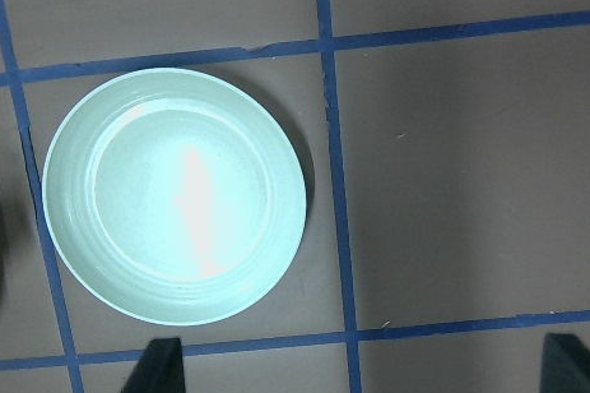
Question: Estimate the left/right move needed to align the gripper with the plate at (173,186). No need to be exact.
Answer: left: 131 millimeters

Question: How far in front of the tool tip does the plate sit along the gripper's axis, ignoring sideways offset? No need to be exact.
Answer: about 305 millimeters

